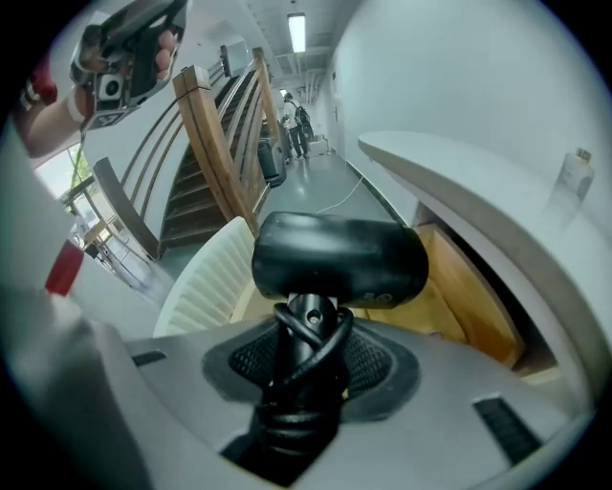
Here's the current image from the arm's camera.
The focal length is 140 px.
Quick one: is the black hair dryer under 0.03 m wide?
no
